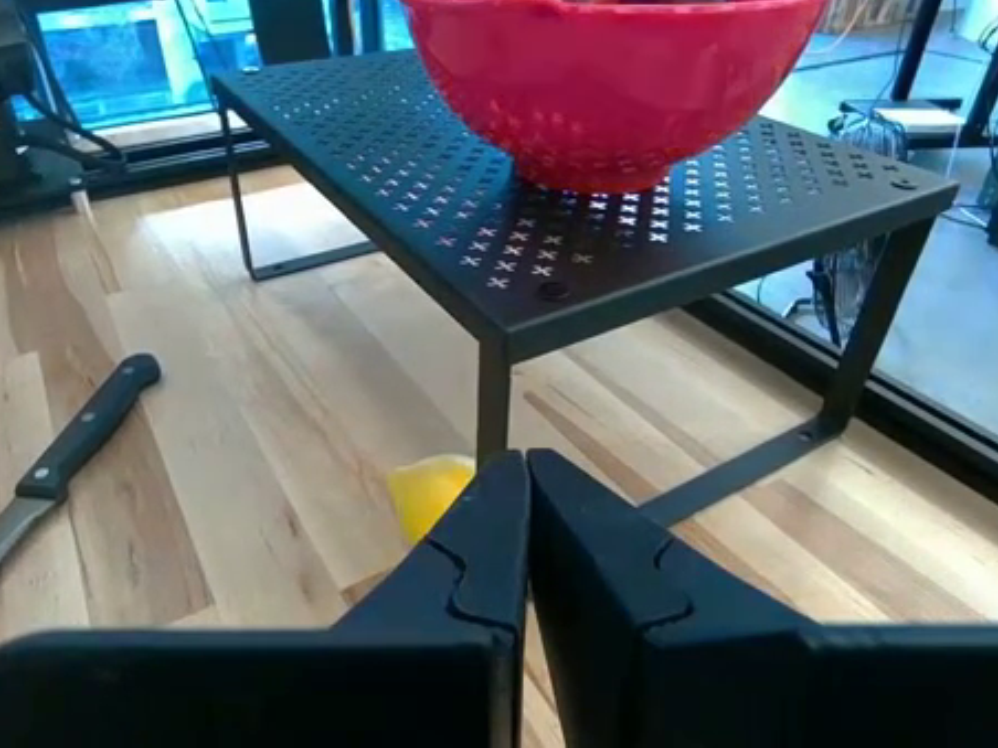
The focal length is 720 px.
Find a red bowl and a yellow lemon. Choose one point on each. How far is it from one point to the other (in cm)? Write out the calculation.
Red bowl: pixel (601, 87), depth ≈ 21.2 cm
Yellow lemon: pixel (431, 482), depth ≈ 29.0 cm
Offset across the image ≈ 14.2 cm
Depth offset = 29.0 - 21.2 = 7.8 cm
Straight-line distance = √(offset across the image² + depth offset²) = √(14.2² + 7.8²) = 16.2 cm
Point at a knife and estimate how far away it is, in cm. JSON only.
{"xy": [43, 490], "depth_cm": 31.8}
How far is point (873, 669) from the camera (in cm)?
3.5
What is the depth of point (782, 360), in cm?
41.0
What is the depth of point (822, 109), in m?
3.38
